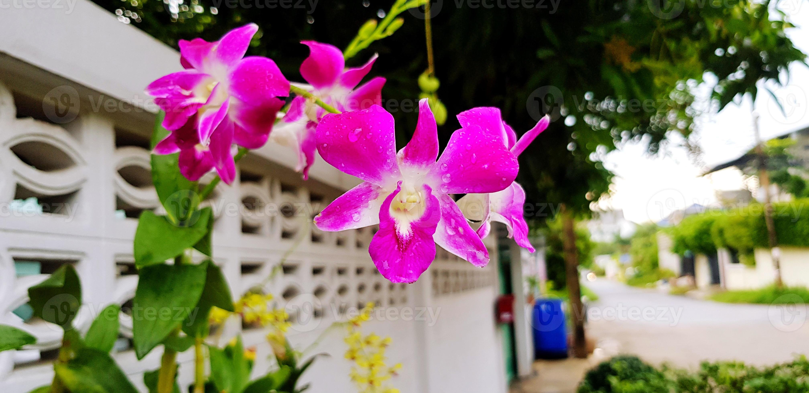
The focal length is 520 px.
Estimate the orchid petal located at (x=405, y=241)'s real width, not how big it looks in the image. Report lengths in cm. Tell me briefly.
Looks like 1.9 centimeters.
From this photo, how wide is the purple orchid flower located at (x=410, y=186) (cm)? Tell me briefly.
Something like 6.4 centimeters.
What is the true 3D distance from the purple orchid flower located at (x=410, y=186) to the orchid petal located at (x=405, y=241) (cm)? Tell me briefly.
I get 1.8 centimeters.
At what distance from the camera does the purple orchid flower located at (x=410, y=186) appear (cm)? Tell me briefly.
I'd say 17.2 centimeters.
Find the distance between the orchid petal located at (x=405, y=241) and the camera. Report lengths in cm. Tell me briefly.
16.9 centimeters from the camera.
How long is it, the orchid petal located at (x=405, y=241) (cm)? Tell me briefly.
It measures roughly 3.3 centimeters.
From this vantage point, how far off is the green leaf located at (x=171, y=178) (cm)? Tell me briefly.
The depth is 21.6 centimeters.
